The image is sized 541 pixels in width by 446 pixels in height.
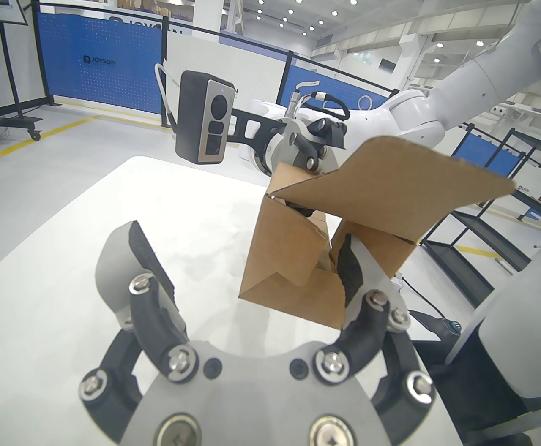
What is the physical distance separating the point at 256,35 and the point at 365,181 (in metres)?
6.627

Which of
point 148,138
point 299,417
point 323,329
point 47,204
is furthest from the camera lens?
point 148,138

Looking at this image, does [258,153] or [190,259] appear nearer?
[258,153]

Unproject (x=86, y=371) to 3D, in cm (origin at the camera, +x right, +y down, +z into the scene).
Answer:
(-16.3, 13.7, 17.6)

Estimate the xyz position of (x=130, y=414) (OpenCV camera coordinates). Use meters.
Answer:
(-0.039, 0.057, 0.056)

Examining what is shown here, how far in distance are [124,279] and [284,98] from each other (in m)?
2.933

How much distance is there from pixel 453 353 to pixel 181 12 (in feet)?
17.860

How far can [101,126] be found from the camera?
2183 millimetres

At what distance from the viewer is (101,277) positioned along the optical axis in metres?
0.075

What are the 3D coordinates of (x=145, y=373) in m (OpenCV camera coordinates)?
(-0.112, 0.145, 0.191)

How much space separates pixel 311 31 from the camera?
479.8 cm

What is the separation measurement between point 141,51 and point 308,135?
10.025ft

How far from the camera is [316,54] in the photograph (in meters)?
5.035

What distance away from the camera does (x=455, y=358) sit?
52.5 centimetres

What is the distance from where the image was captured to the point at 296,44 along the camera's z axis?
4935 millimetres

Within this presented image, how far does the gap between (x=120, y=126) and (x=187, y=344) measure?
302.9 centimetres

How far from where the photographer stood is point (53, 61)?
208.5cm

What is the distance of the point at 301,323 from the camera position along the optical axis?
286 millimetres

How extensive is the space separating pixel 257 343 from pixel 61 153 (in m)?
2.244

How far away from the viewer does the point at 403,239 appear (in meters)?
0.099

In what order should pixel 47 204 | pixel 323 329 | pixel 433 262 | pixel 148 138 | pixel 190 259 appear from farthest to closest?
pixel 148 138 > pixel 433 262 > pixel 47 204 > pixel 190 259 > pixel 323 329

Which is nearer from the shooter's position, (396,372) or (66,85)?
(396,372)

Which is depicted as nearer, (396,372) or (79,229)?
(396,372)
